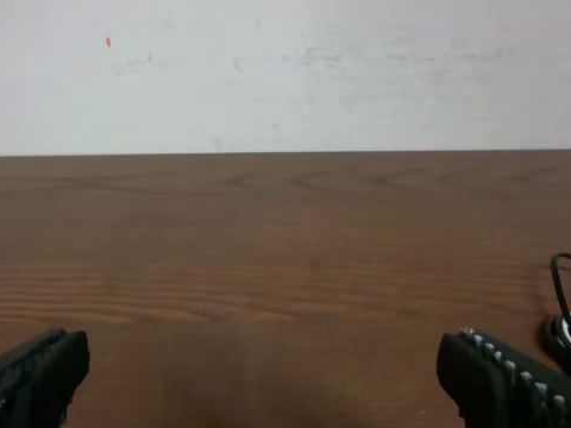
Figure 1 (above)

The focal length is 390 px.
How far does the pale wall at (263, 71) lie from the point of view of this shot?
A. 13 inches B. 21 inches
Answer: B
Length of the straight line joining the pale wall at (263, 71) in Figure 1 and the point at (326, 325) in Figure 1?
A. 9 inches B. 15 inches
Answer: B
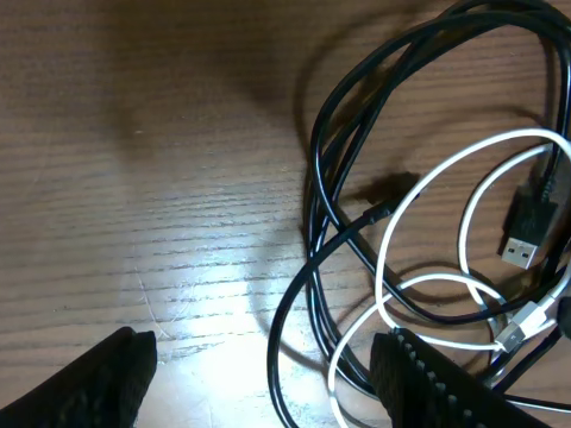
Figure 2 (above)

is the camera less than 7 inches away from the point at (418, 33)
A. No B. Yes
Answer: B
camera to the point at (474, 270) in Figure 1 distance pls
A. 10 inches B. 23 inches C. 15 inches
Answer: C
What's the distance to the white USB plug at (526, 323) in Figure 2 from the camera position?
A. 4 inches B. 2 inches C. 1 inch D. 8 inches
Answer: D
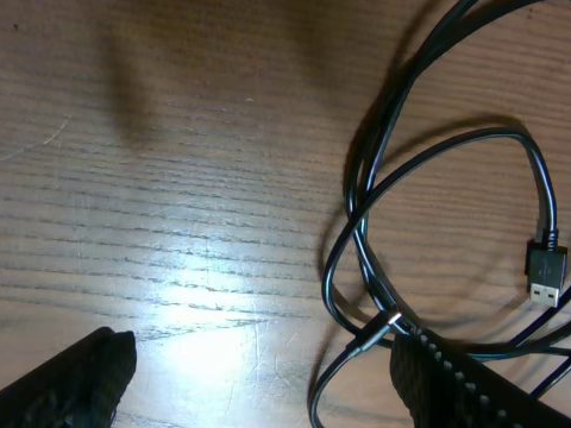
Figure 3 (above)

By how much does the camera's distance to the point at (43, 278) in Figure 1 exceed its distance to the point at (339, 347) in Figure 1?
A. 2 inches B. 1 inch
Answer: A
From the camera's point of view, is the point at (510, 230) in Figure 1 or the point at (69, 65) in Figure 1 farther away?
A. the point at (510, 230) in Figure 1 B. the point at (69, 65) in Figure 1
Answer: B
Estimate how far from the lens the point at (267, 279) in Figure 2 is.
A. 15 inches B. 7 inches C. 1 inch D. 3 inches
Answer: B
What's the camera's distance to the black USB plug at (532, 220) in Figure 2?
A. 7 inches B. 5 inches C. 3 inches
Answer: A
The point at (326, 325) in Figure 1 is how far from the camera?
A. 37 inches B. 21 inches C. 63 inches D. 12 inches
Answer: D
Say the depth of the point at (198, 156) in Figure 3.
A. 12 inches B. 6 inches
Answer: B
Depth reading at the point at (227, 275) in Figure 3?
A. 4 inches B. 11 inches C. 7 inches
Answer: C
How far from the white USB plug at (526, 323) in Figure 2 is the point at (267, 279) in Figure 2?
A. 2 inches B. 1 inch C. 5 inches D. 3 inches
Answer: C
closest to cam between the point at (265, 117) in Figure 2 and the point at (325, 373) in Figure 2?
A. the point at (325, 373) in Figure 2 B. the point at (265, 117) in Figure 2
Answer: B
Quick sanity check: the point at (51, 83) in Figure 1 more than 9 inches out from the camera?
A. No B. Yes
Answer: B
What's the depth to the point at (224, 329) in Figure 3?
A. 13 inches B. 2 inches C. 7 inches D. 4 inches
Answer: C
